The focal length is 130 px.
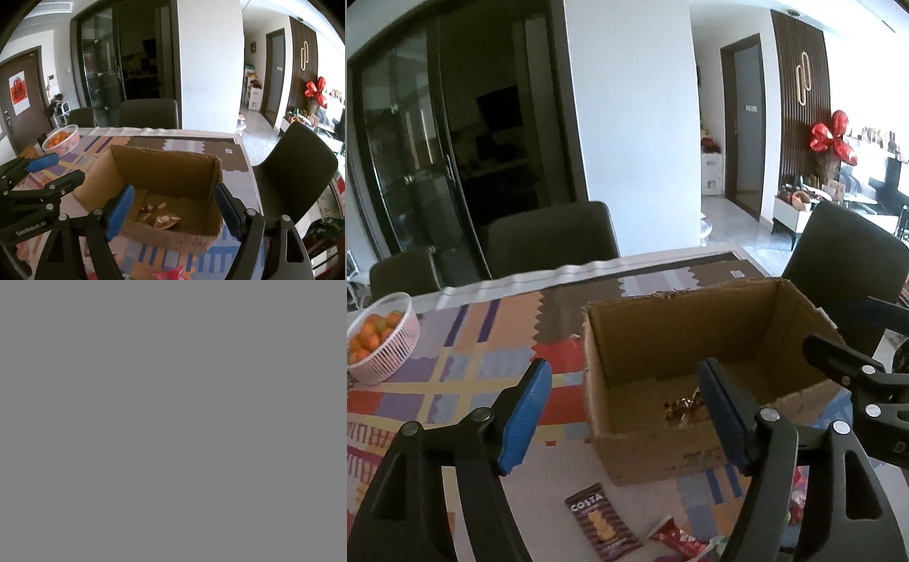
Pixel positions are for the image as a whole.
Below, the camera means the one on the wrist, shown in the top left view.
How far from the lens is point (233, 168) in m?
0.409

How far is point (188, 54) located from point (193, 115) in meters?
0.635

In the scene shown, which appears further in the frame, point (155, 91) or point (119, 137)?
point (155, 91)

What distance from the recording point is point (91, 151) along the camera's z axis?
0.526 metres

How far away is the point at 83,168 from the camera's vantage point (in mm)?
432

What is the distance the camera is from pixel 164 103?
0.716 meters

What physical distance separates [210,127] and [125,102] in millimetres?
957

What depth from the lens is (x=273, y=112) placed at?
2.447m

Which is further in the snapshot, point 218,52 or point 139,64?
point 139,64

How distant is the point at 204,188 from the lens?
28.1 cm

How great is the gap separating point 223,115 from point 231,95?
237 millimetres

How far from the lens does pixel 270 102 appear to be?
8.238ft

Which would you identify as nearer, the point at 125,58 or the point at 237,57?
the point at 237,57

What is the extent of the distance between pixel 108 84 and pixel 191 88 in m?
1.099

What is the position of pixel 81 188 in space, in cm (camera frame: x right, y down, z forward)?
(-16.4, 7.1, 18.4)

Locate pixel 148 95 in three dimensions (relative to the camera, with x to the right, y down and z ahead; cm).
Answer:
(-35.0, -70.4, 165.9)

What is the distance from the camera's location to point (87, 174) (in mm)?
205

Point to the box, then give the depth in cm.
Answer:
(164, 170), 27.4 cm
